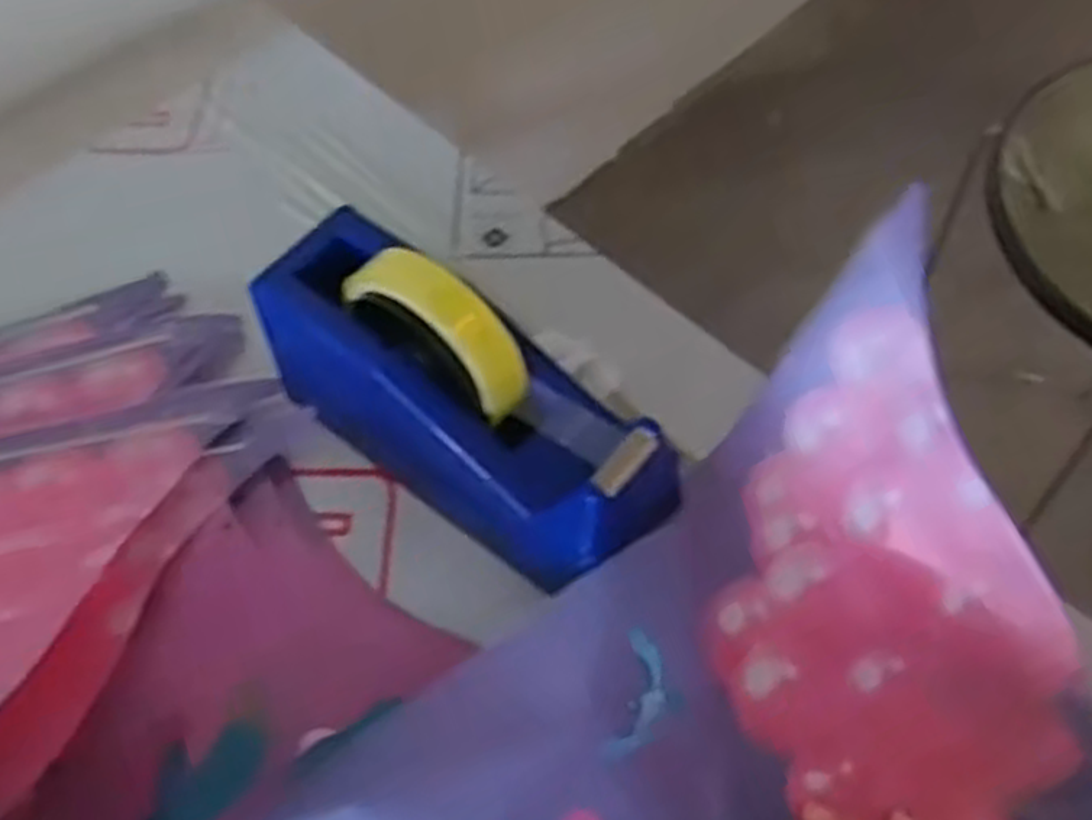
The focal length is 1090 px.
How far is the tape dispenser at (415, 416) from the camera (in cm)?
49.4
